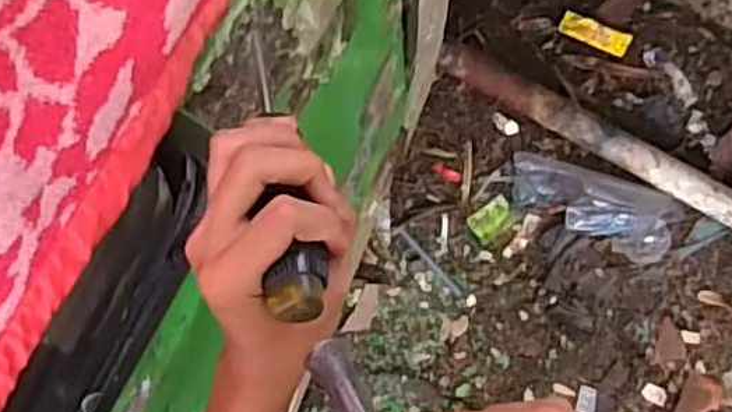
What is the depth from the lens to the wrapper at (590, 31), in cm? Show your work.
Edge pixels: (560, 19), (629, 47)
Real size across the line of sight ≈ 13.5 cm
Apparent size = √((629 - 560)² + (47 - 19)²) = 74 px
Focal length ≈ 810 px
Distance from the camera = focal length × real size / apparent size = 810 × 13.5 / 74 = 147.8 cm
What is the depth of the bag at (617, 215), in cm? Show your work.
Edge pixels: (513, 156), (718, 237)
Real size across the line of sight ≈ 39.4 cm
Apparent size = √((718 - 513)² + (237 - 156)²) = 220 px
Distance from the camera = focal length × real size / apparent size = 810 × 39.4 / 220 = 145.1 cm
